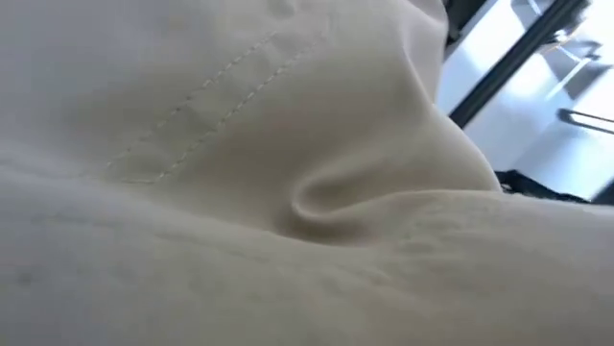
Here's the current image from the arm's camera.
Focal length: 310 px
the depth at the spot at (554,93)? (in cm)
roughly 261 cm
